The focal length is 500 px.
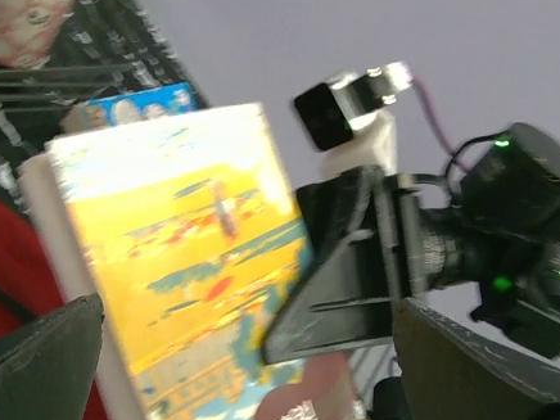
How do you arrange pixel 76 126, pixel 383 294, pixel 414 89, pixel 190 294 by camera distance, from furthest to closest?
1. pixel 414 89
2. pixel 76 126
3. pixel 383 294
4. pixel 190 294

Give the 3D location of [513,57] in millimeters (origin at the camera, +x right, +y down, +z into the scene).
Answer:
(294, -192, 660)

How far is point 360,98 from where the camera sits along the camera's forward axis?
318mm

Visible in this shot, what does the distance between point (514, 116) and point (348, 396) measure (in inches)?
21.06

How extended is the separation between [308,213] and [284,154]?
527 mm

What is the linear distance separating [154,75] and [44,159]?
0.571m

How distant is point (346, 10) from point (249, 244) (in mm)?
573

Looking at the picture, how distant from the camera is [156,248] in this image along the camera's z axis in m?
0.214

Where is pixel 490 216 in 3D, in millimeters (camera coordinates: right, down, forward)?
(132, 4, 322)

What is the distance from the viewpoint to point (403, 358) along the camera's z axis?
0.139 metres

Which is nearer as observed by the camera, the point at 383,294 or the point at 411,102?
the point at 383,294

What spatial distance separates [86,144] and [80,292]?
0.198 ft

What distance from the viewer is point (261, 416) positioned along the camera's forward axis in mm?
236

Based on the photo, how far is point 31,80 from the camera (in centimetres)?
54.5

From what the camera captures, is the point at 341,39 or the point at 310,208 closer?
the point at 310,208

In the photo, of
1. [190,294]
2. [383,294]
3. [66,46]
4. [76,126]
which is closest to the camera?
[190,294]

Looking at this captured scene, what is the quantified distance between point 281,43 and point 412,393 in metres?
0.717

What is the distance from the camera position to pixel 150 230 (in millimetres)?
213

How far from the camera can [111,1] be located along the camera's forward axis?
749mm

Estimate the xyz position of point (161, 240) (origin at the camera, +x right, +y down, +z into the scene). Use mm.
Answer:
(-52, 14, 216)

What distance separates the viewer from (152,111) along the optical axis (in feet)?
2.058

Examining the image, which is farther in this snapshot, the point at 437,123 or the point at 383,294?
the point at 437,123

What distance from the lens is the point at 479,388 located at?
0.093 metres
